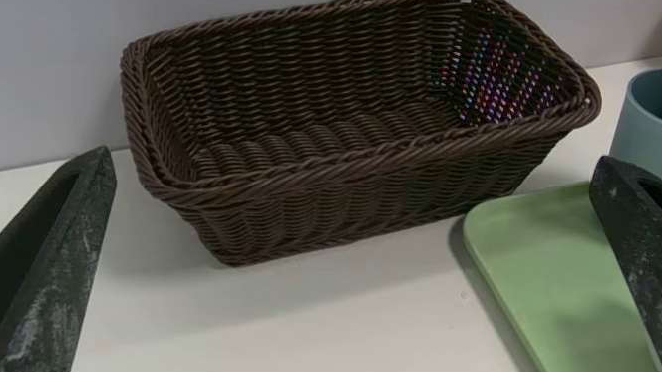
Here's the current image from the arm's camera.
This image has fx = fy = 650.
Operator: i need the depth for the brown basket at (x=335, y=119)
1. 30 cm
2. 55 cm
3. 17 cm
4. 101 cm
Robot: 2
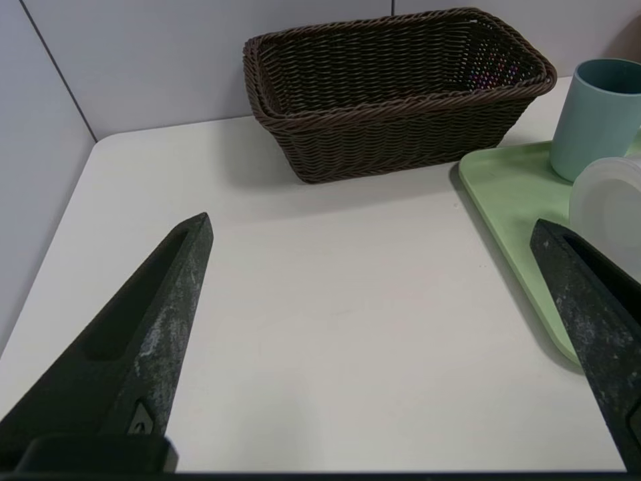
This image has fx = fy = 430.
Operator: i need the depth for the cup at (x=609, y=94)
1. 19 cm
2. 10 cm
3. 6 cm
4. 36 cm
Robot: 4
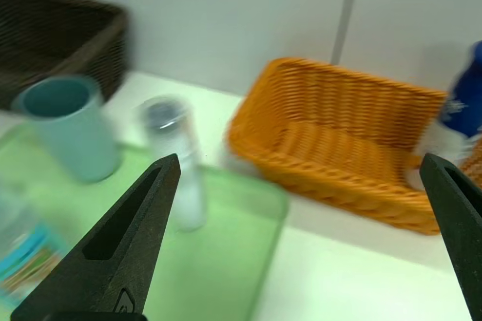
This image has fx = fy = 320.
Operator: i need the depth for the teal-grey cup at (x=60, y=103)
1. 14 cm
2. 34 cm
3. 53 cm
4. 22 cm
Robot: 2
